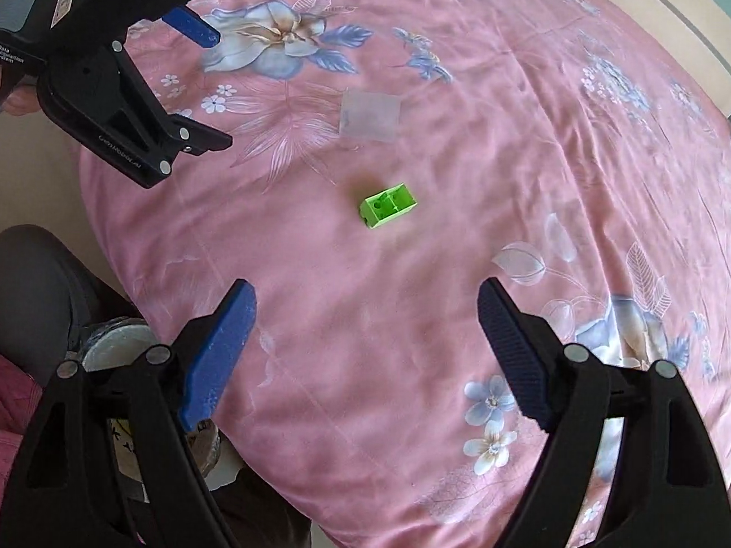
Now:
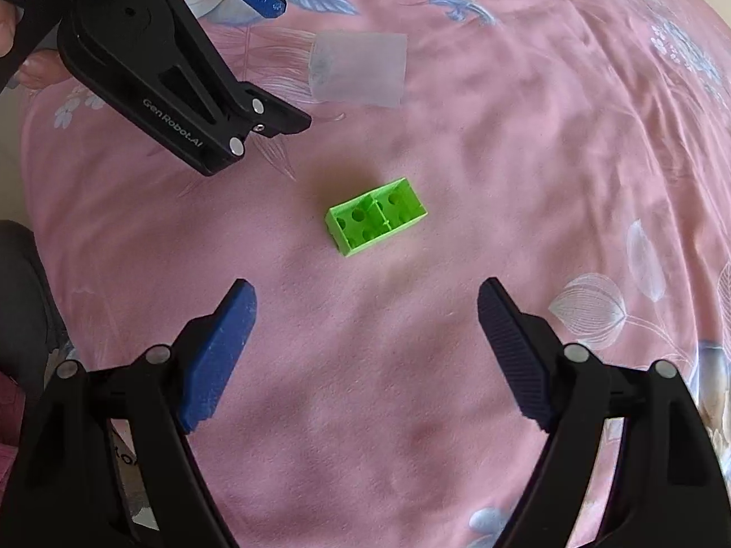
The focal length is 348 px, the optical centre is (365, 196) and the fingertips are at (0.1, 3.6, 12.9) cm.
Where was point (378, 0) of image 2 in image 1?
[371, 62]
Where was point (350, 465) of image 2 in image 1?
[388, 349]
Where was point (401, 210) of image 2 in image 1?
[402, 201]
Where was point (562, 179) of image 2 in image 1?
[497, 186]
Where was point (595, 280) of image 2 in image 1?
[521, 245]
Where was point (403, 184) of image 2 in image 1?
[402, 187]
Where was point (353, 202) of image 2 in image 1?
[376, 196]
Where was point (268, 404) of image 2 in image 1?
[334, 315]
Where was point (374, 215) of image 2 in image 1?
[387, 204]
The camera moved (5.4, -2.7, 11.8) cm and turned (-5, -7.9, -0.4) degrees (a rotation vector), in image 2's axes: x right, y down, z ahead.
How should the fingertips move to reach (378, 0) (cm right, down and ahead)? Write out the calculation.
Match in image 1: (371, 62)
Lens distortion: noticeable, but triangulation still works here
Without the rotation = (371, 62) rotated by (5, 7.9, 0.4) degrees = (422, 24)
Disparity in x = 422 - 378 = 44 px
Pixels from centre = 422 - 365 = 57 px
Depth = (focal length * move right - pixels from centre * move ahead) / disparity = (348 * 5.4 - 57 * 11.8) / 44 = (1879.2 - 672.6) / 44 = 1206.6 / 44 = 27.4 cm
Right of the camera ~ 1.2 cm
Down from the camera ~ -17.4 cm
From the fingertips = (right, down, depth) - fingertips = (1.2, -17.4, 27.4) - (0.1, 3.6, 12.9) = (1.1, -21.0, 14.5) cm
Between the fingers? no
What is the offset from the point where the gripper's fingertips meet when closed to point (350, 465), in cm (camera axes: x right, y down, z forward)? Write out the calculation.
Match in image 1: (388, 349)
Lens distortion: too large to triangulate
Depth ~ 11.7 cm
Right of the camera ~ -0.7 cm
Down from the camera ~ 11.7 cm
From the fingertips = (right, down, depth) - fingertips = (-0.7, 11.7, 11.7) - (0.1, 3.6, 12.9) = (-0.8, 8.1, -1.2) cm
Between the fingers? no
